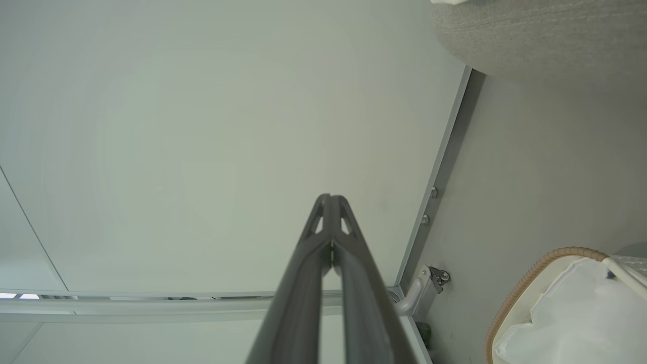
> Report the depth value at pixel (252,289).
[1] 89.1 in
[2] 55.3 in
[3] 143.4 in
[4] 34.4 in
4
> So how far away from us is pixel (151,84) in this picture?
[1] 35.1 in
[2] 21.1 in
2
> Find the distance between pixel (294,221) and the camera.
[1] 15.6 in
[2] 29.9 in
2
